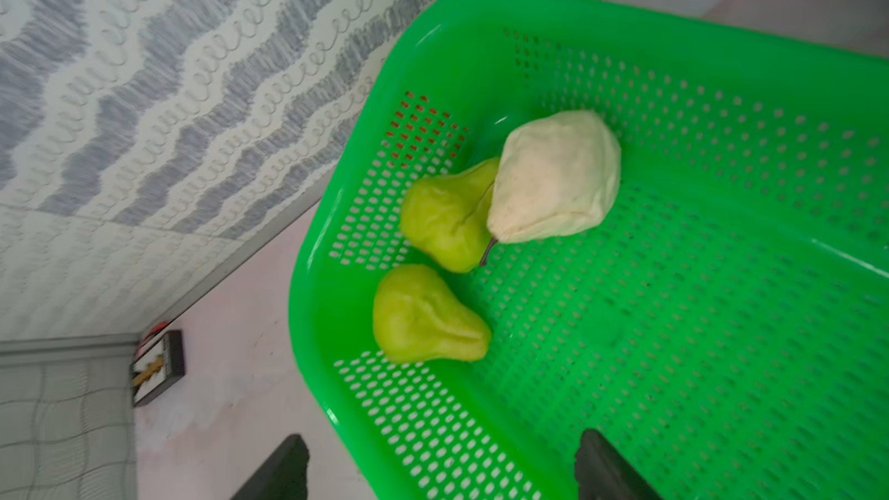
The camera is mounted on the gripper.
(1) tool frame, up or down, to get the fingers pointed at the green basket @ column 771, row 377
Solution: down
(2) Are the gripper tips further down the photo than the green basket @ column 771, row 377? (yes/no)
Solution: yes
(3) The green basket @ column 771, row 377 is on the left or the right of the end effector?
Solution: right
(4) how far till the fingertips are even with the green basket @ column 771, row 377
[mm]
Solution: 84 millimetres
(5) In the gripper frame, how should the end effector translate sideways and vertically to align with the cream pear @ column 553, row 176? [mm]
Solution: right 62 millimetres / up 27 millimetres
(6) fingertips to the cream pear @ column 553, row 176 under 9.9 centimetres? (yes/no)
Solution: no
